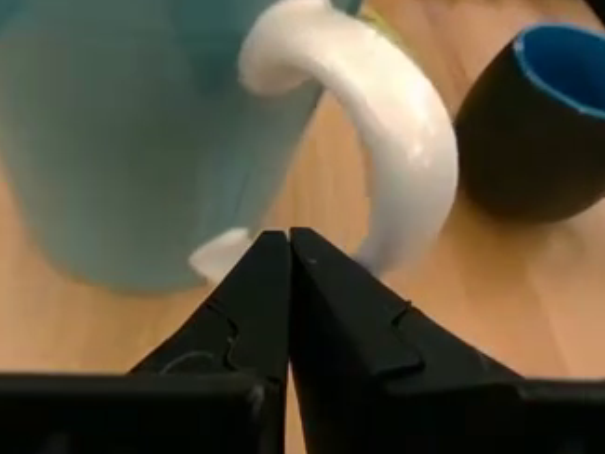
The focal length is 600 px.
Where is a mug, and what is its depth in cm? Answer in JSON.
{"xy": [564, 106], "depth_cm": 32.3}
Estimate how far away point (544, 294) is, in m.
0.364
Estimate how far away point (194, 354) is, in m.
0.062
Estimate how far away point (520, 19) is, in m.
0.576
